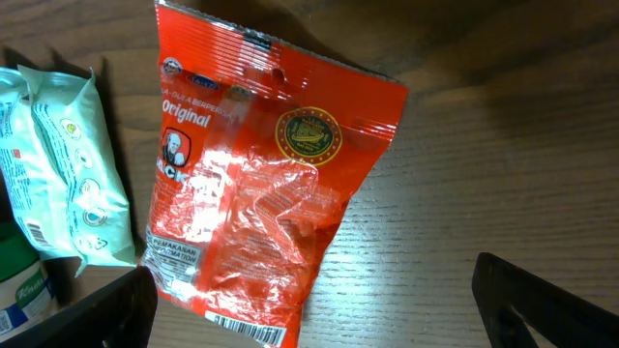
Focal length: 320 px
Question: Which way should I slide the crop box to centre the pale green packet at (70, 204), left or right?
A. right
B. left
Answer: B

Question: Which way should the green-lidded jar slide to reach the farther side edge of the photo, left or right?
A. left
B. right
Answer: B

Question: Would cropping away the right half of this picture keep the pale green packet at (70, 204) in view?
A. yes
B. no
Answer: A

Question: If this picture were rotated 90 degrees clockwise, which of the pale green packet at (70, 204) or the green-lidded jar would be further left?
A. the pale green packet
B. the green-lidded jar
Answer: B

